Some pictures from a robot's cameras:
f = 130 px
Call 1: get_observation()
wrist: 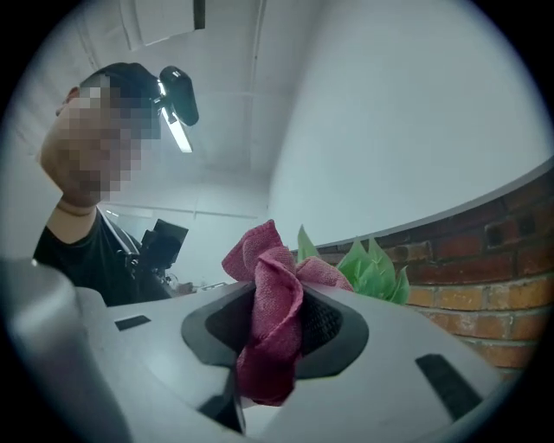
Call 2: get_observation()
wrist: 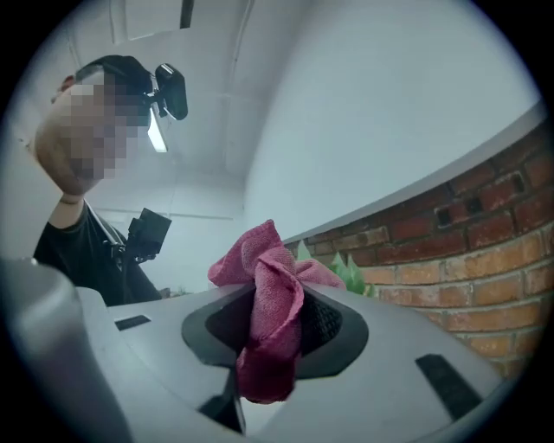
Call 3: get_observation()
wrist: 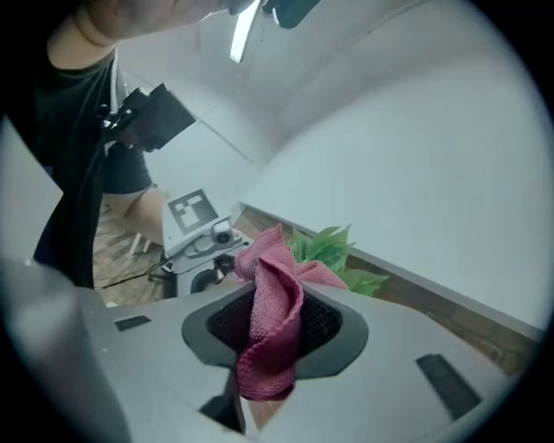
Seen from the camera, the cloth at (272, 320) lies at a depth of 3 in.
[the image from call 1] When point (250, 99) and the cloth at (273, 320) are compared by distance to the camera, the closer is the cloth at (273, 320).
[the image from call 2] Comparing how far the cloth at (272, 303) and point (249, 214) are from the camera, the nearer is the cloth at (272, 303).
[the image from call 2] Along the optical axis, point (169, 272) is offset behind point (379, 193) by 66 in.
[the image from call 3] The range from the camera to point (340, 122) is 34 in.
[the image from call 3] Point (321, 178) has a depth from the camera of 24 in.
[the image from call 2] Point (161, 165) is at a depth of 91 in.
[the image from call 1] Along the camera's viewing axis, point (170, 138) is 81 in out.
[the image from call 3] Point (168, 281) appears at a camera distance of 47 in.
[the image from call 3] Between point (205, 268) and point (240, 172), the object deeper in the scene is point (240, 172).
